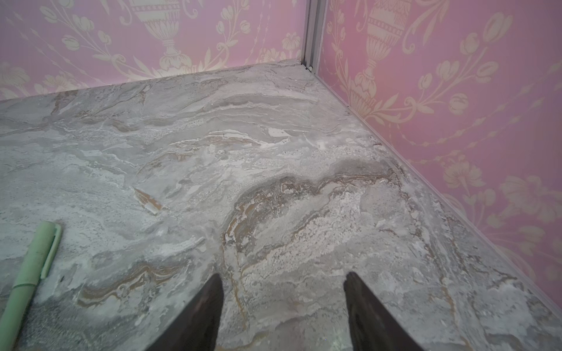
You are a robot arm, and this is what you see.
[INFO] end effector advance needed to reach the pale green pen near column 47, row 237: 8 centimetres.
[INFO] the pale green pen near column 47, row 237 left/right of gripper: Left.
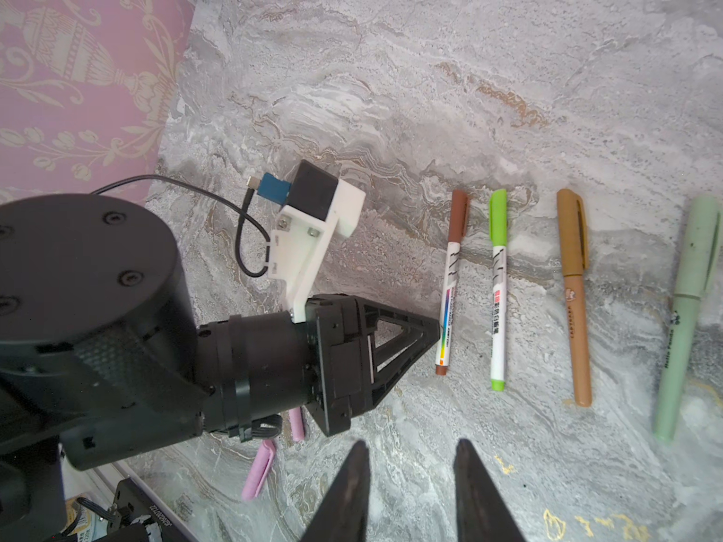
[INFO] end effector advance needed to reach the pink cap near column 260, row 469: 14 centimetres.
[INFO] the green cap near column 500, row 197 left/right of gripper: Right.
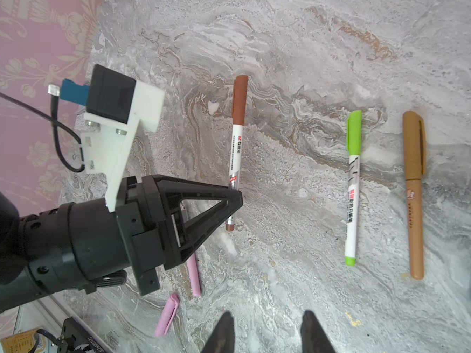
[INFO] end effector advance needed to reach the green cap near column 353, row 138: 17 centimetres.
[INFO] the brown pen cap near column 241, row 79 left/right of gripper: Left.
